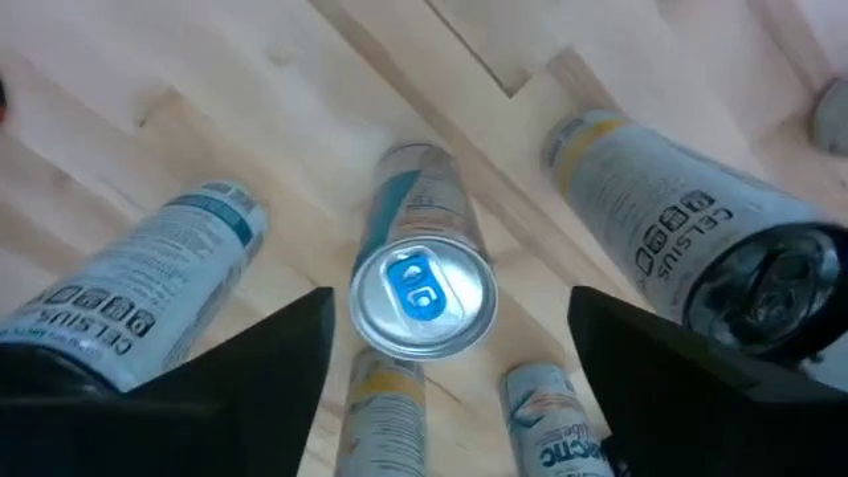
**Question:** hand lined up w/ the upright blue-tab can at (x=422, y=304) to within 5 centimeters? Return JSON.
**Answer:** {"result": true}

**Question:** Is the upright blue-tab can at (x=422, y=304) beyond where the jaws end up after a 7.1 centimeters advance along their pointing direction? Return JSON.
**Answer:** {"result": false}

